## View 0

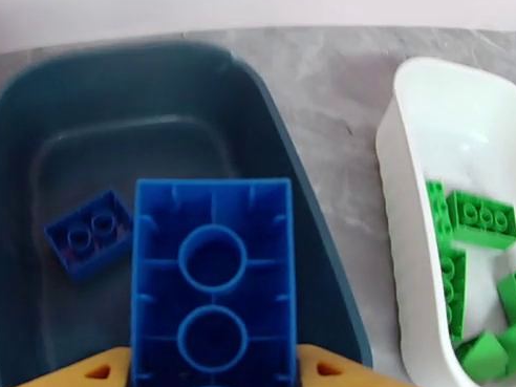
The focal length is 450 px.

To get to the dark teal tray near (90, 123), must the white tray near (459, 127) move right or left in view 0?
left
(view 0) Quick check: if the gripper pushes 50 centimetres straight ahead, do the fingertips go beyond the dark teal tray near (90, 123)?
Yes.
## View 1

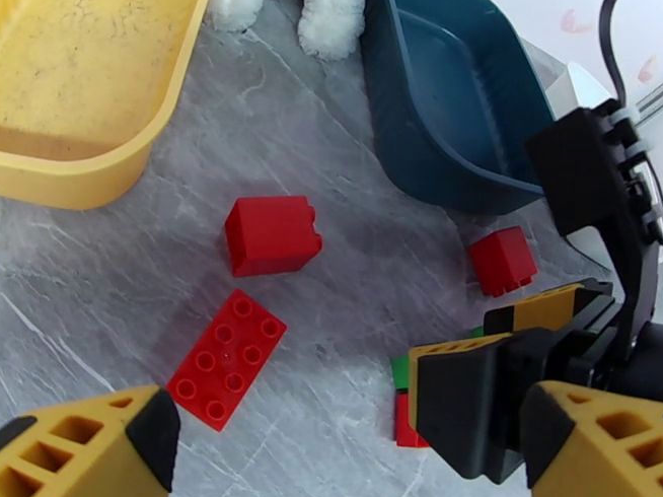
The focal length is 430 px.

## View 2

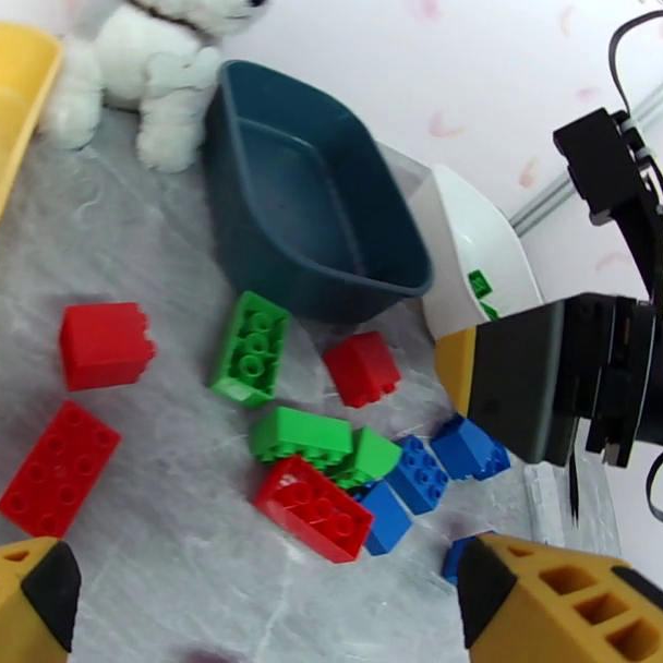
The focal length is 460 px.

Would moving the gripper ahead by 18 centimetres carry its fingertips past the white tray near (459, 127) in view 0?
No.
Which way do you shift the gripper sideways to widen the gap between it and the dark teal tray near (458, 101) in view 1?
left
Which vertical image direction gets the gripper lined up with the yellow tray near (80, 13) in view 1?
up
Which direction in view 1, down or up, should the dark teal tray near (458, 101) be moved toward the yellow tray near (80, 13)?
up
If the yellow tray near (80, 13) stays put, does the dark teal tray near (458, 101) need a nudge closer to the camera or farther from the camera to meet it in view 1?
closer
